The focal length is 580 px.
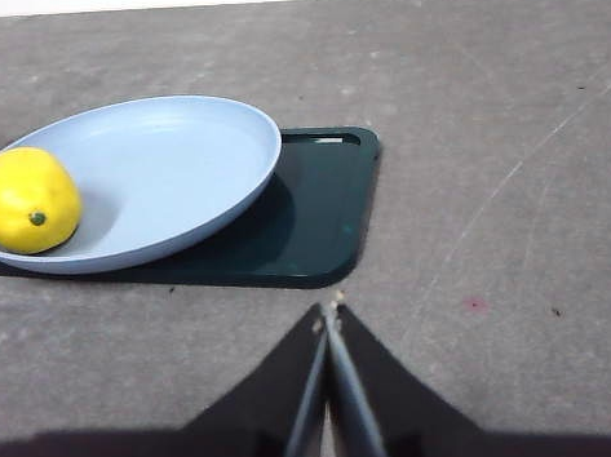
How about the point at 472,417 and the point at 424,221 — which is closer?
the point at 472,417

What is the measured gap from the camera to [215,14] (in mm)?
710

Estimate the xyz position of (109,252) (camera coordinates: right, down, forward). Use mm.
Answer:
(-101, 12, 304)

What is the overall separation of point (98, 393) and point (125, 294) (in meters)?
0.063

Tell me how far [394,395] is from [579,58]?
19.38 inches

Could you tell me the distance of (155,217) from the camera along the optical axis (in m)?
0.358

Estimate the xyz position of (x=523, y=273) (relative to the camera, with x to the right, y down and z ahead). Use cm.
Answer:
(11.3, 2.3, 29.8)

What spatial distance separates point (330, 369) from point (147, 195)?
28.8cm

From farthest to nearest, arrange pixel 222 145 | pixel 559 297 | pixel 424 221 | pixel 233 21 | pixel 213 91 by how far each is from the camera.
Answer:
pixel 233 21 → pixel 213 91 → pixel 222 145 → pixel 424 221 → pixel 559 297

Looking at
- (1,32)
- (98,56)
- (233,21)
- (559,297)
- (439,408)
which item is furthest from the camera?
(1,32)

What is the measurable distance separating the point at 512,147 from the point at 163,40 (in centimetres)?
42.7

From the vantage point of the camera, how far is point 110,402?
0.266 meters

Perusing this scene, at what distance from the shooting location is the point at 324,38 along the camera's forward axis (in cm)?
60.5

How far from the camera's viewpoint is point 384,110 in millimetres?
459

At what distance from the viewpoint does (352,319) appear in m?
0.120

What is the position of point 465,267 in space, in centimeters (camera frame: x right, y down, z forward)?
(8.5, 2.1, 30.6)

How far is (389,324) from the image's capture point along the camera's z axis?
0.282 metres

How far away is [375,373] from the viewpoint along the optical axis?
9.6cm

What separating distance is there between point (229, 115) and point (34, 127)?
7.67 inches

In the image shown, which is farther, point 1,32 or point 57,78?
point 1,32

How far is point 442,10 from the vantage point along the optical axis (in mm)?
631

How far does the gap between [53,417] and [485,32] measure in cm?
49.9

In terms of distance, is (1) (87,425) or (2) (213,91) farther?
(2) (213,91)
